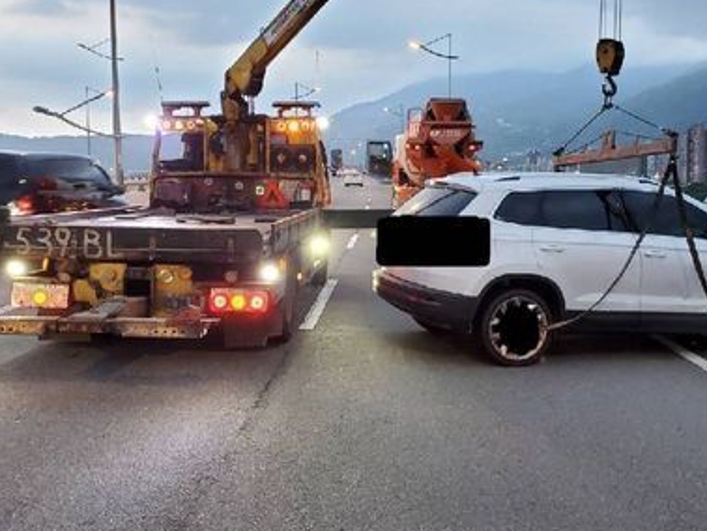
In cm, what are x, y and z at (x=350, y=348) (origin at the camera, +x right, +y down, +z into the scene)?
(-3, 78, 866)

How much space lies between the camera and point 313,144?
1417 cm

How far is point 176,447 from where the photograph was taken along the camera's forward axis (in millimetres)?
5588

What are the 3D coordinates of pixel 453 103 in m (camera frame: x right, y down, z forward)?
(3.04, -4.92, 27.68)

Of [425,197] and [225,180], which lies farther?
[225,180]

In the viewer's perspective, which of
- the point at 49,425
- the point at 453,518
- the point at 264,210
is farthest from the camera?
the point at 264,210

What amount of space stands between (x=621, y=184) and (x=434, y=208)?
174 centimetres

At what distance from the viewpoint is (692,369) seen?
25.7 ft

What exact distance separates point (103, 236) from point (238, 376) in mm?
1647

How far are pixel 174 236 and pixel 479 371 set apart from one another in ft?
9.12

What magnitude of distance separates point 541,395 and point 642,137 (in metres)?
3.56

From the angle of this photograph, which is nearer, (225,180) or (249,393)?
(249,393)

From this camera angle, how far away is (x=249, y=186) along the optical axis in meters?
12.2

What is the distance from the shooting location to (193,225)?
8.06 meters

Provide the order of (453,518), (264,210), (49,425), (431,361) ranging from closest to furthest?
(453,518) < (49,425) < (431,361) < (264,210)

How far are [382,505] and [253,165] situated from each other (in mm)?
10735

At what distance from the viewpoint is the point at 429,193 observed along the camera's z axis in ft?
29.4

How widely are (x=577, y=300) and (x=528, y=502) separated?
3.65m

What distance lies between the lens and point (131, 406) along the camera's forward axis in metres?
6.58

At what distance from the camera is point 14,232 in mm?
7836

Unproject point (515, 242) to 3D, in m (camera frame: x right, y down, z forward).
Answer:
(1.39, -0.20, 7.88)

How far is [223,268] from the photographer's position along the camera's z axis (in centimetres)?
787

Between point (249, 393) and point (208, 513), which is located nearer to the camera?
point (208, 513)
